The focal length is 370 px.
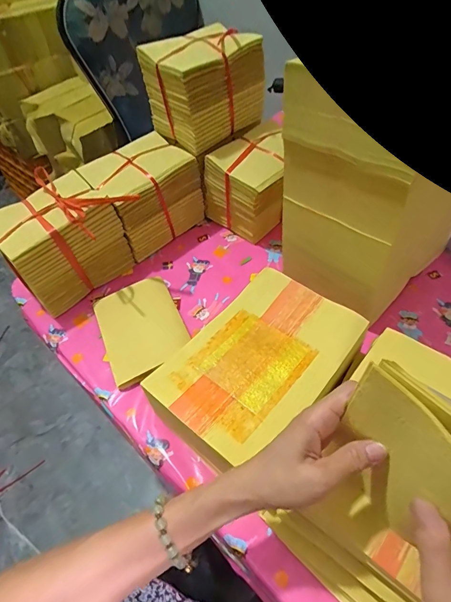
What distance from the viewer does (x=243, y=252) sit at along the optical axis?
0.649 m

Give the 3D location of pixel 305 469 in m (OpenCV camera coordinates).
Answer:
(0.060, 0.125, 0.276)

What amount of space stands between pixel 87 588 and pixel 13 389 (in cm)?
128.0

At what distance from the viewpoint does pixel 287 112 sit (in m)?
0.409

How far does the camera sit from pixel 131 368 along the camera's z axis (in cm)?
54.2

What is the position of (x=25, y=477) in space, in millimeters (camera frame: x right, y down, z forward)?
(-628, 554, 1163)

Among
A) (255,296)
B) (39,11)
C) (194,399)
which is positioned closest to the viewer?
(194,399)

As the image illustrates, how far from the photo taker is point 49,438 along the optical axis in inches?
48.84

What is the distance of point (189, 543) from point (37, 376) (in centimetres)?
128.0

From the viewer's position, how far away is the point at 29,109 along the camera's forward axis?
1.308 metres

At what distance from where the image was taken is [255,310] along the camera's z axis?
0.483m

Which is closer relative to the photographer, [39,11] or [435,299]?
[435,299]

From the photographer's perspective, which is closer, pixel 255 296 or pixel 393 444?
pixel 393 444

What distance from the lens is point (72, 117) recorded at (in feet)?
4.499

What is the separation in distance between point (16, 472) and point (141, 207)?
1.054m

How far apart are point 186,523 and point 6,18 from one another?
1.690m

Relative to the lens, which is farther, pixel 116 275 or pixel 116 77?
pixel 116 77

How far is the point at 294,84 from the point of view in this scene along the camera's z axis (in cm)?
39.3

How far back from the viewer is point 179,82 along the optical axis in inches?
20.70

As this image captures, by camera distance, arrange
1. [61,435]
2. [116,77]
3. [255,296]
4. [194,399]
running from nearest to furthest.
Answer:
[194,399] < [255,296] < [116,77] < [61,435]

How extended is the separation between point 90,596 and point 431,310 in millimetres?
528

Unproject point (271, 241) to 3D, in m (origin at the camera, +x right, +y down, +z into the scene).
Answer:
(0.081, -0.106, 0.659)

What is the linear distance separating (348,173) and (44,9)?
5.228 ft
